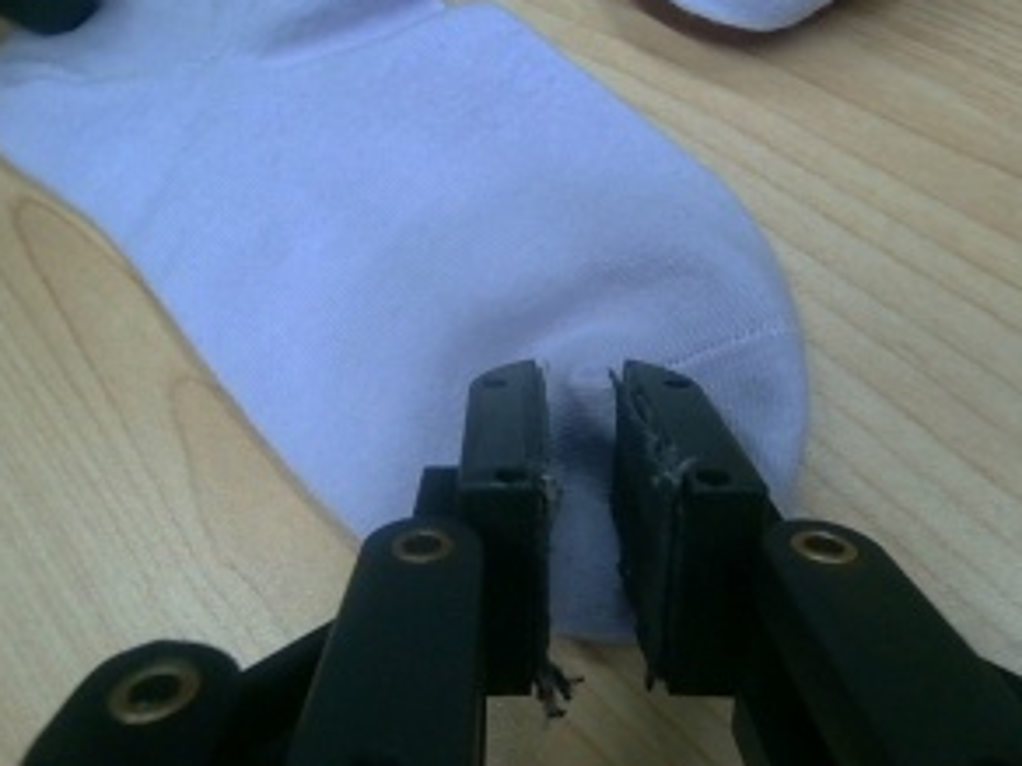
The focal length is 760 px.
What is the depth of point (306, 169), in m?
0.140
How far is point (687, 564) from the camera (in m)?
0.072
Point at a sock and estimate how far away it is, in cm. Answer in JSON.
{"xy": [397, 211], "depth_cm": 12.2}
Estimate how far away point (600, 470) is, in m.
0.097
